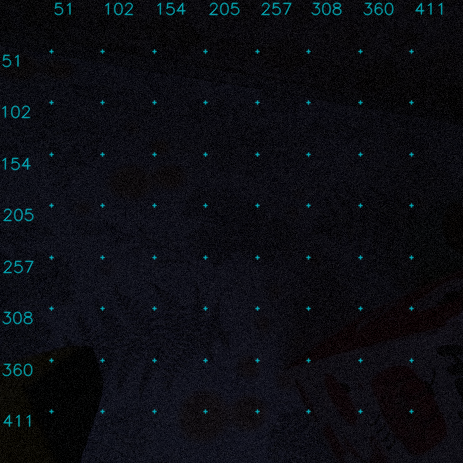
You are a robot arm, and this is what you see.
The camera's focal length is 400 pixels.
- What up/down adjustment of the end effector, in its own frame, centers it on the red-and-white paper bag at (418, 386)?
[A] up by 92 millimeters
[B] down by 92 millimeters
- [B]
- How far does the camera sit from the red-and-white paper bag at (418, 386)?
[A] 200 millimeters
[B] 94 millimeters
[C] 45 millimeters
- [A]
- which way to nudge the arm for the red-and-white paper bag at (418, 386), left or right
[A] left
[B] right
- [B]
